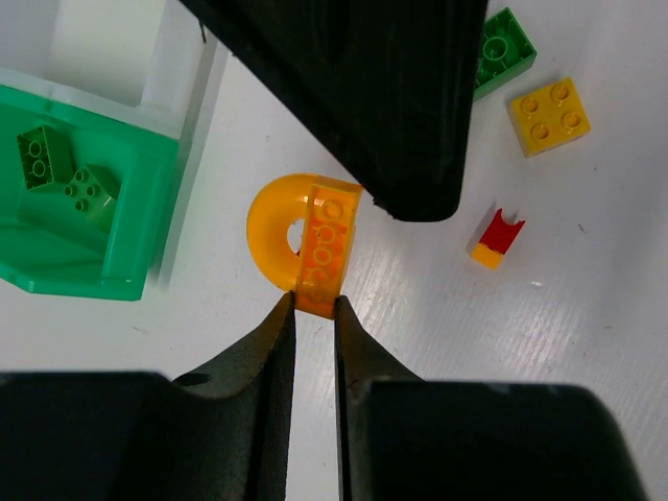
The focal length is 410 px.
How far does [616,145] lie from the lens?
0.745ft

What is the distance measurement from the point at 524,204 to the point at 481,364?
0.335 ft

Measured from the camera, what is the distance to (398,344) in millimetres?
269

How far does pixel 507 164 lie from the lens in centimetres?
24.5

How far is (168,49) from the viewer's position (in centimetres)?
26.5

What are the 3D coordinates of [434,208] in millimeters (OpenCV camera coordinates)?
(19, -9, 78)

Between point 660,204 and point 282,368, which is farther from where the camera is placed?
point 660,204

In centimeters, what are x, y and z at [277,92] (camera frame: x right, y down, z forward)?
(-0.9, -2.7, 6.8)

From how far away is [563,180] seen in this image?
236mm

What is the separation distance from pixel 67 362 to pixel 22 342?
5.6cm

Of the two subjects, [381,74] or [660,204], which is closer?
[381,74]

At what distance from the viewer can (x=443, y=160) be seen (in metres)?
0.07

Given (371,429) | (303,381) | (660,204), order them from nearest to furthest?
1. (371,429)
2. (660,204)
3. (303,381)

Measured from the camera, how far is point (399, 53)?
2.57 inches

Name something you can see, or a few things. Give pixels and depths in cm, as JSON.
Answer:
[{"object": "bright green plastic container", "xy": [95, 283], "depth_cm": 27.8}, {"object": "white counter", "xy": [418, 346], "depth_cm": 26.5}, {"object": "orange plastic half-disc lego", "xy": [304, 245], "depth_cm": 13.6}]

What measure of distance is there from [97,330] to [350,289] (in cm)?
22.7

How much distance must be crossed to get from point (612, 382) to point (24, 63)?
0.49 metres

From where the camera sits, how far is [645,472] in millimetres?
230
